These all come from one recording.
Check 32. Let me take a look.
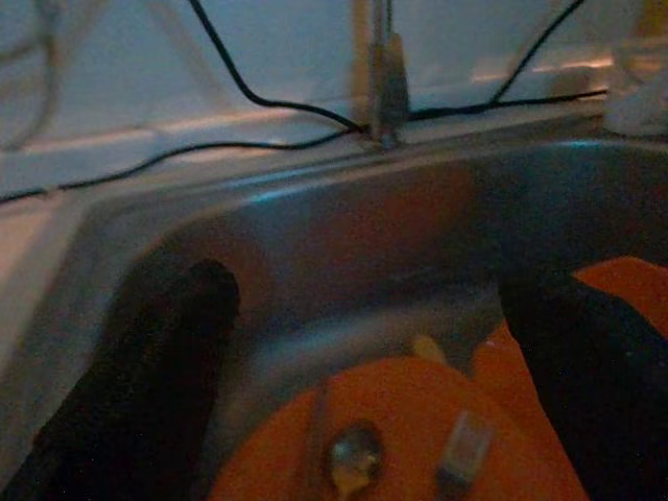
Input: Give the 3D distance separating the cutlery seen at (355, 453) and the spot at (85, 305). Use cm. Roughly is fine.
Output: 21
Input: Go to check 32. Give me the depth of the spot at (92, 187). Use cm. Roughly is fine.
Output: 36
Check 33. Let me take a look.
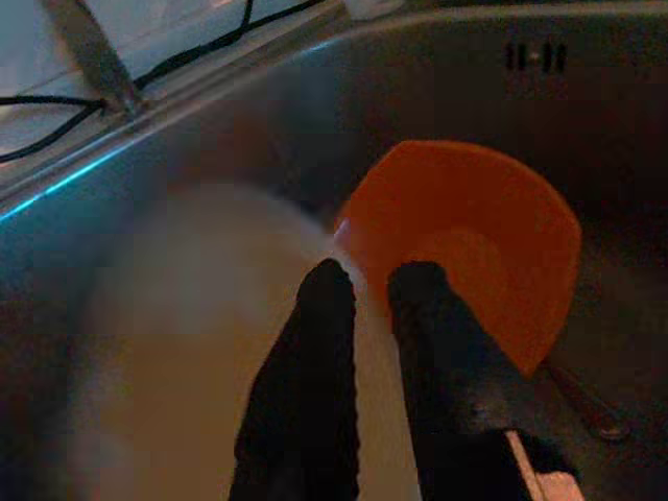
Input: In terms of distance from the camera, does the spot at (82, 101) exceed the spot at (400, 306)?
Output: yes
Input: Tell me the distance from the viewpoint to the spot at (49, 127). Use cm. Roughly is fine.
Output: 33
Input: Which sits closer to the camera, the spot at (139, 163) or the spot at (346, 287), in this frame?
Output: spot at (346, 287)
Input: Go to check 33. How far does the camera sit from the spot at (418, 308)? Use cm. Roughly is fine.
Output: 7
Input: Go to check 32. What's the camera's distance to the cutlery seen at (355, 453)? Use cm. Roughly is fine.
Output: 31
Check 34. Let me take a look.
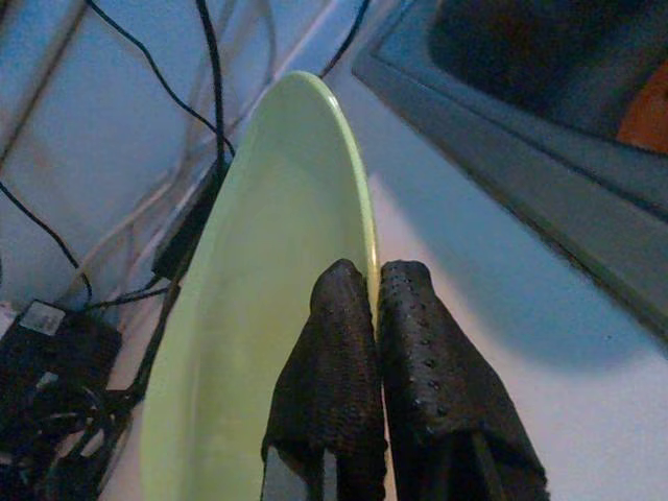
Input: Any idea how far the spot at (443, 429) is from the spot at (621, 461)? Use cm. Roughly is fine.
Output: 6
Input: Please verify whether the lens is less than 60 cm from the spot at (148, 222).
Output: yes
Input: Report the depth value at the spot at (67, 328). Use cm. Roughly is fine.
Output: 47
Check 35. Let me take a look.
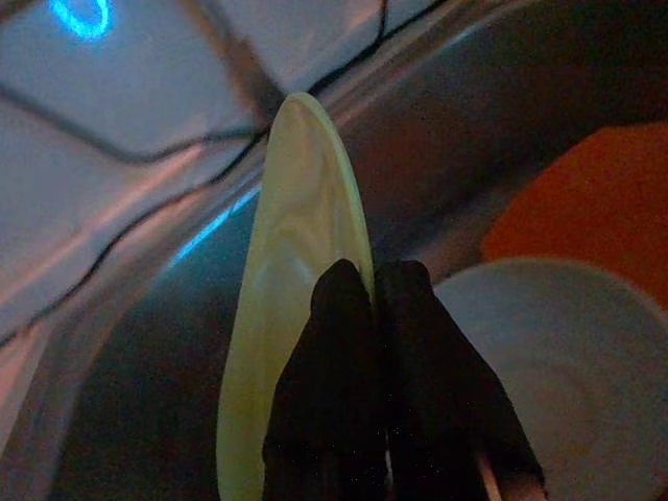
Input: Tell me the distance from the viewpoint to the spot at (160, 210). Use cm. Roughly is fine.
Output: 39
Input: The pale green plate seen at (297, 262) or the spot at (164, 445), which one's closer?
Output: pale green plate seen at (297, 262)
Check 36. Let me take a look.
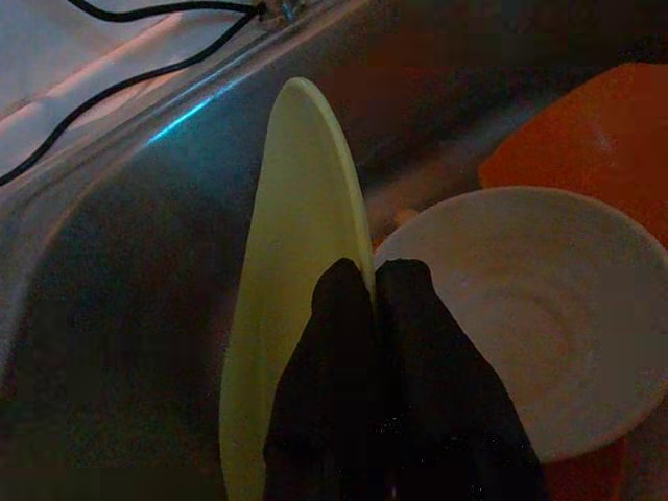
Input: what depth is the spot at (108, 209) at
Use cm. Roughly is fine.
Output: 27
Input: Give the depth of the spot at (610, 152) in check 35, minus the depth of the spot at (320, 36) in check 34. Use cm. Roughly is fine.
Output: -6
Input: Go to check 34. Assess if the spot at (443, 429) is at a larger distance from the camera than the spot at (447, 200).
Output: no
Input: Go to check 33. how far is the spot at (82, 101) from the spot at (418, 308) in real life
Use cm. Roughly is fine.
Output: 35
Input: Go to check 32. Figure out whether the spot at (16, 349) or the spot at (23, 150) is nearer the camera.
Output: spot at (16, 349)
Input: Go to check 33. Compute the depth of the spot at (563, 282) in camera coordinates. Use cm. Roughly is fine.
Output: 23
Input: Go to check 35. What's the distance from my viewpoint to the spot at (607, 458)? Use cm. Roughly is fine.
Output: 21
